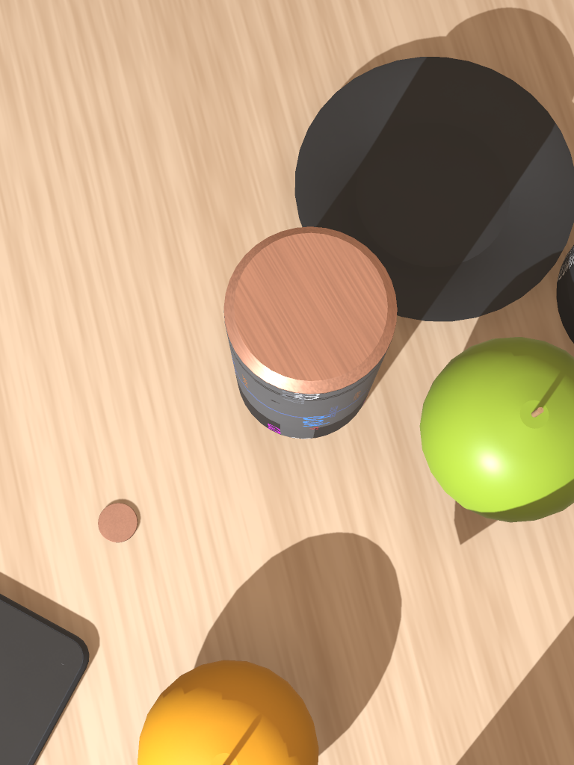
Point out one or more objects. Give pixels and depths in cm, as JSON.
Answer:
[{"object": "coin", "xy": [117, 522], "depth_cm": 47.9}, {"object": "can", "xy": [308, 329], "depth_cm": 37.5}]

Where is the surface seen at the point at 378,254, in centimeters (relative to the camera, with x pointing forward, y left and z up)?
(50.3, -4.6, 6.4)

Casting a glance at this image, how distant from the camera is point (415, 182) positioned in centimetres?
51.3

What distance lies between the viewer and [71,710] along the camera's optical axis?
1.521ft

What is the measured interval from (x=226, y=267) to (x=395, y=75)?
0.132 metres

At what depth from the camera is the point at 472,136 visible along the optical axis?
0.519 metres

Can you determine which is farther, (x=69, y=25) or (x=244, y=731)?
(x=69, y=25)

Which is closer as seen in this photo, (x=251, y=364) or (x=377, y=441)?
(x=251, y=364)

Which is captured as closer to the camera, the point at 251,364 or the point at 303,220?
the point at 251,364

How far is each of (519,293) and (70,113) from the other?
0.818ft

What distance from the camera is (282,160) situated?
20.47 inches

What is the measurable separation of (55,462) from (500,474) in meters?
0.213

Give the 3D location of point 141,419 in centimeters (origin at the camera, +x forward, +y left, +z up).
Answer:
(49.2, 7.1, -1.8)

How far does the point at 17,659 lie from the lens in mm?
460

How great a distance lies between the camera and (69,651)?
46.1 cm

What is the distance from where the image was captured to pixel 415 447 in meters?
0.490

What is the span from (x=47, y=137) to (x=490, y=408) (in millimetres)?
272

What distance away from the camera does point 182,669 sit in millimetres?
468
